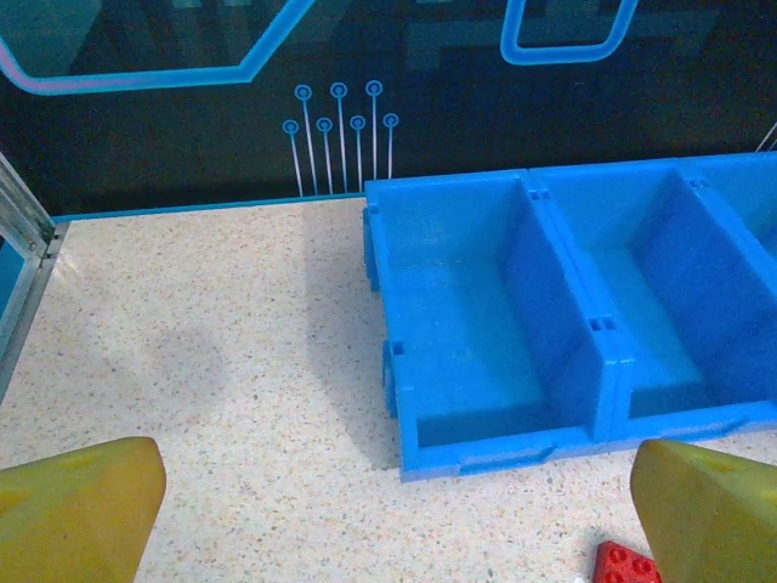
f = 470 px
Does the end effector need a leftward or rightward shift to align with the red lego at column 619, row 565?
Right.
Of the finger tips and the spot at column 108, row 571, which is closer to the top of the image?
The finger tips.
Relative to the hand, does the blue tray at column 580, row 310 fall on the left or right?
Right.
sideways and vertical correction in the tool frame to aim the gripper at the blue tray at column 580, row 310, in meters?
Right 0.133 meters; down 0.094 meters.
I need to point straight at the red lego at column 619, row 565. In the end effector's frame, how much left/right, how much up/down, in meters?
Right 0.158 meters; down 0.246 meters.
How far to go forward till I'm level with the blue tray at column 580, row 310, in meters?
0.232 meters.
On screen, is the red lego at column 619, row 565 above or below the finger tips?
Below.
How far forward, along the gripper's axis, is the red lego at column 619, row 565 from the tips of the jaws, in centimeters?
13.9 centimeters.
